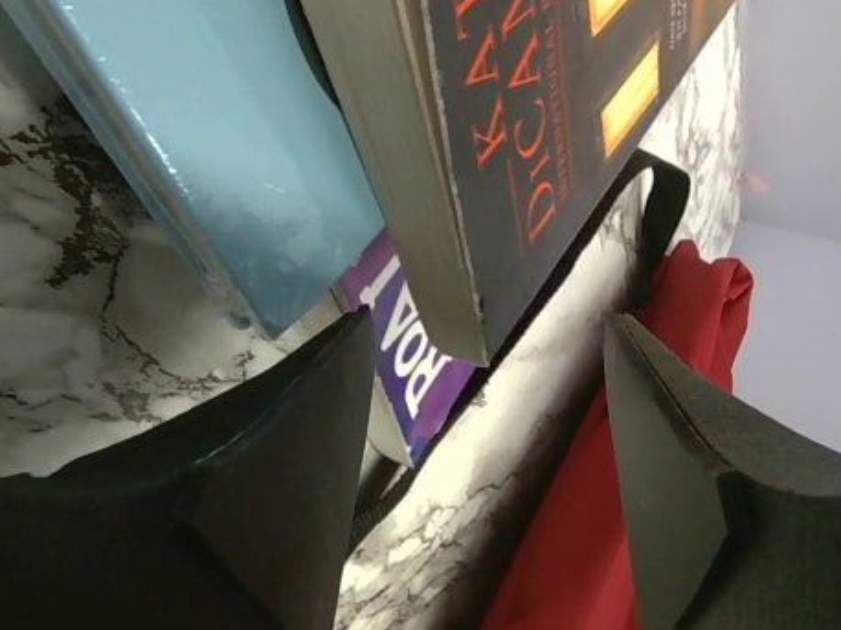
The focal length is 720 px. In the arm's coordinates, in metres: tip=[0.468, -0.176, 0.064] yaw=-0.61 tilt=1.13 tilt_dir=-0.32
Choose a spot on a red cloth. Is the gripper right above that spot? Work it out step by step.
Red cloth: at (560, 614)
Going straight down, the gripper lands at: (374, 291)
Error right in the image: about 0.045 m
Error up in the image: about -0.190 m
Image right, in the arm's axes = (cos(yaw), sin(yaw)) = (cos(-0.61), sin(-0.61)) = (0.820, -0.573)
Image up, in the arm's axes = (-sin(yaw), cos(yaw)) = (0.573, 0.820)
Move = error right * image right + error up * image up = 0.045 * (0.820, -0.573) + (-0.190) * (0.573, 0.820) = (-0.072, -0.182) m
New position = tip + move = (0.468, -0.176) + (-0.072, -0.182) = (0.396, -0.358) m
Length of the move = sqrt((-0.072)^2 + (-0.182)^2) = 0.196 m
Lined up (within 0.02 m)? 0.196 >= 0.02, so no
